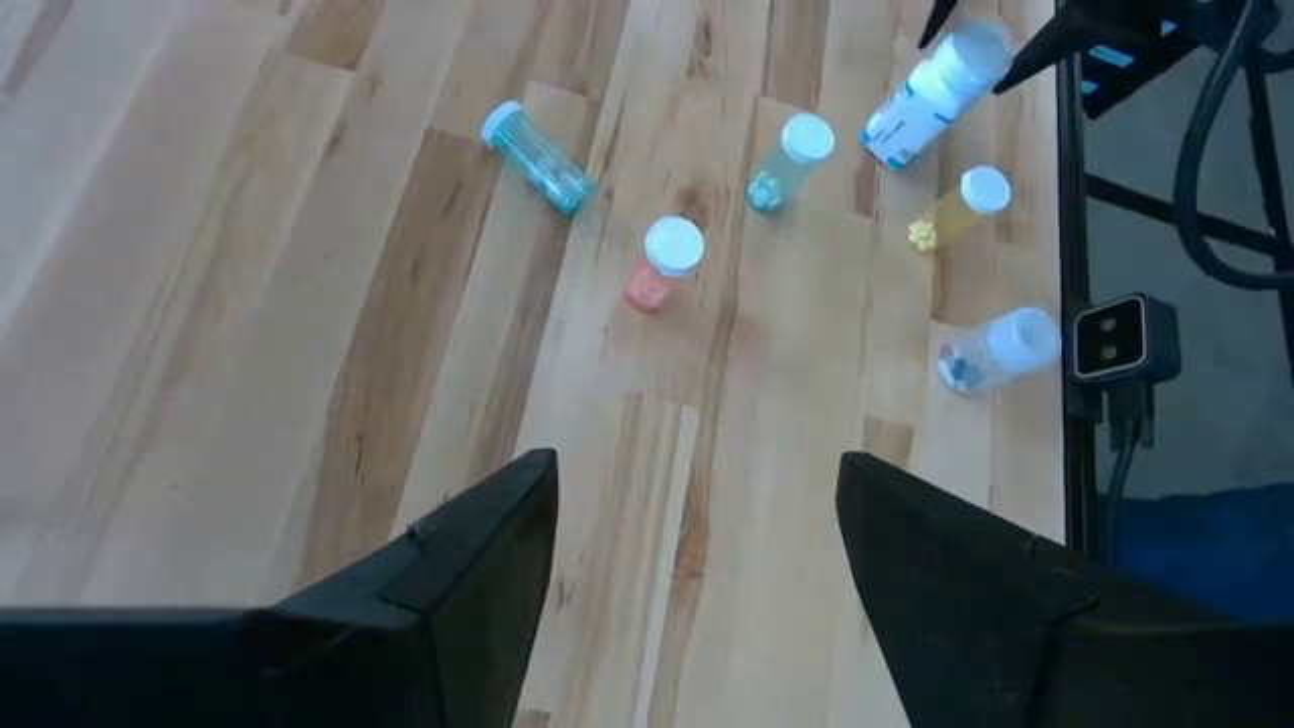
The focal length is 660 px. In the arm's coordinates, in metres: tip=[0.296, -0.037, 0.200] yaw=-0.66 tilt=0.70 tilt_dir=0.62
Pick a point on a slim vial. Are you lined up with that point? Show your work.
Slim vial: at (514, 138)
Spot straight below the gripper: (569, 548)
Error right in the picture ~ -0.039 m
Error up in the picture ~ 0.207 m
Picture right, in the arm's axes = (cos(yaw), sin(yaw)) = (cos(-0.66), sin(-0.66)) = (0.790, -0.613)
Picture up, in the arm's axes = (-sin(yaw), cos(yaw)) = (0.613, 0.790)
Move = error right * picture right + error up * picture up = -0.039 * (0.790, -0.613) + 0.207 * (0.613, 0.790) = (0.096, 0.187) m
Target = tip + move = (0.296, -0.037) + (0.096, 0.187) = (0.392, 0.150) m
Distance to move = sqrt(0.096**2 + 0.187**2) = 0.210 m
Lined up (within 0.02 m)? 0.210 >= 0.02, so no
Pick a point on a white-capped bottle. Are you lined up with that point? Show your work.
White-capped bottle: at (959, 73)
Spot straight below the gripper: (569, 548)
Error right in the picture ~ 0.195 m
Error up in the picture ~ 0.248 m
Picture right, in the arm's axes = (cos(yaw), sin(yaw)) = (cos(-0.66), sin(-0.66)) = (0.790, -0.613)
Picture up, in the arm's axes = (-sin(yaw), cos(yaw)) = (0.613, 0.790)
Move = error right * picture right + error up * picture up = 0.195 * (0.790, -0.613) + 0.248 * (0.613, 0.790) = (0.306, 0.076) m
Target = tip + move = (0.296, -0.037) + (0.306, 0.076) = (0.602, 0.039) m
Distance to move = sqrt(0.306**2 + 0.076**2) = 0.315 m
Lined up (within 0.02 m)? 0.315 >= 0.02, so no
